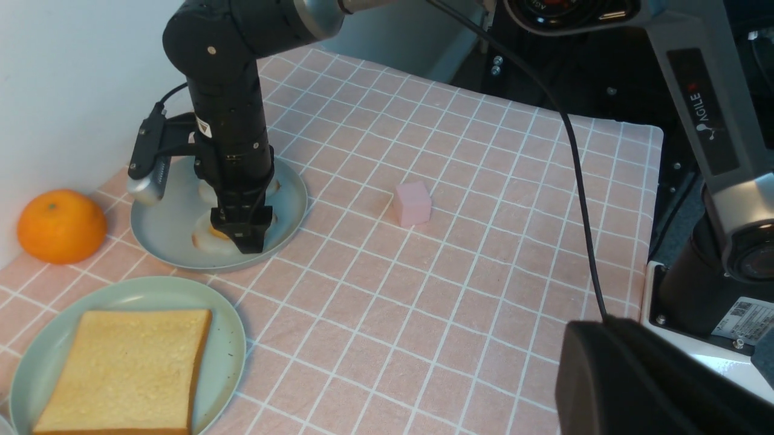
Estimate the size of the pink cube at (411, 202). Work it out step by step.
Actual size: about 4.9 cm
Edge pixels: (407, 184), (417, 223)
Size in the image = sqrt((417 - 407)^2 + (223 - 184)^2) = 40 px
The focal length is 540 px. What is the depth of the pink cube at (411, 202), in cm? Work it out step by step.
Depth = focal length * actual size / size in the image = 540 * 4.9 / 40 = 66.2 cm
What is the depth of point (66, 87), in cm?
57.4
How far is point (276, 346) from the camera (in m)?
0.526
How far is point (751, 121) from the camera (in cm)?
37.1
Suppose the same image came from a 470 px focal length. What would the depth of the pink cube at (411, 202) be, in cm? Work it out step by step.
Depth = focal length * actual size / size in the image = 470 * 4.9 / 40 = 57.6 cm
